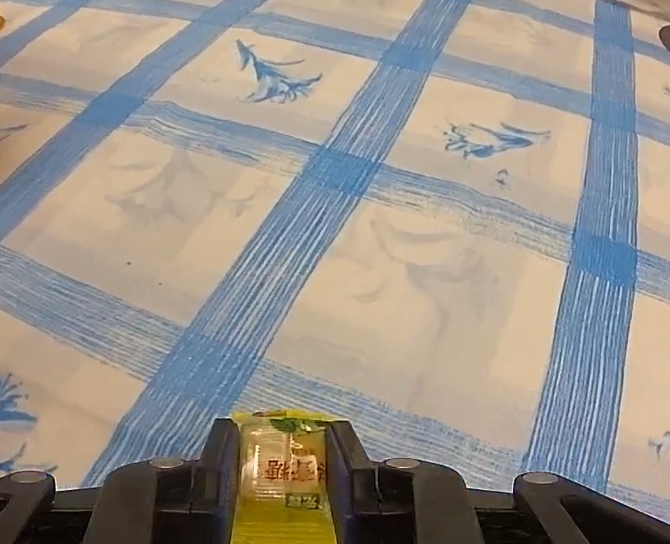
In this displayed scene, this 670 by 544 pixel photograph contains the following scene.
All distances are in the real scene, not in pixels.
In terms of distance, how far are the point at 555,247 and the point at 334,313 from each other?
95mm

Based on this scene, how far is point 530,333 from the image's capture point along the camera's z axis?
21.2 cm

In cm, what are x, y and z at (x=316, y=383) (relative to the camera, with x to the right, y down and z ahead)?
(-0.6, 3.5, 19.5)

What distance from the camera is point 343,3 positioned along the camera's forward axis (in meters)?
0.380

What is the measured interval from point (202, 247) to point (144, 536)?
0.168 m

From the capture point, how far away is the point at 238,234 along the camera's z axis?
0.237 meters

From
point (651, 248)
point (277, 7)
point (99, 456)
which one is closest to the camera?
point (99, 456)

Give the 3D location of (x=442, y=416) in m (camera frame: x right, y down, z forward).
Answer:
(0.034, 0.044, 0.190)

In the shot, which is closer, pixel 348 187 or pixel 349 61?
pixel 348 187

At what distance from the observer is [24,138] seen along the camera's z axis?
0.274m

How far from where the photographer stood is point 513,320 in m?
0.216

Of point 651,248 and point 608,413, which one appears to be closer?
point 608,413

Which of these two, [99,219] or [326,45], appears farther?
[326,45]

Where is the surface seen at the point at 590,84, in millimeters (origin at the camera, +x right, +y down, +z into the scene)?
(148, -107, 332)

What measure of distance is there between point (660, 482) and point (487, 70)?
237 mm

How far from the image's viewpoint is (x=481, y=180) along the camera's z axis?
26.6 centimetres

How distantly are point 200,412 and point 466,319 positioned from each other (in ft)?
0.311

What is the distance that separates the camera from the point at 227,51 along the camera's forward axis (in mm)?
332

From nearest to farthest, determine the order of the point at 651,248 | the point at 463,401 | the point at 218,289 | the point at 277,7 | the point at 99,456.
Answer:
the point at 99,456 → the point at 463,401 → the point at 218,289 → the point at 651,248 → the point at 277,7

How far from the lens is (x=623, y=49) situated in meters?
0.371

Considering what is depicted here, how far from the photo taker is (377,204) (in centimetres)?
25.2

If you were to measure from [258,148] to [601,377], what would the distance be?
0.170m

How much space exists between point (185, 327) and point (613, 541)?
160 mm
